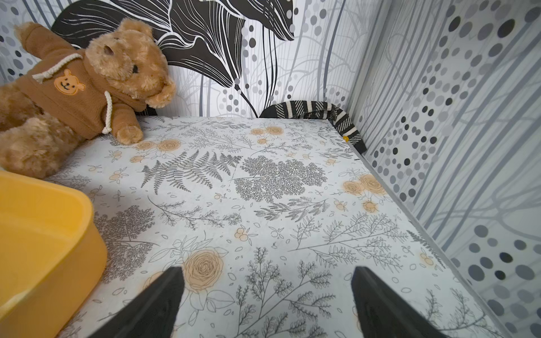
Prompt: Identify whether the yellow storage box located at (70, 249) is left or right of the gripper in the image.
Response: Left

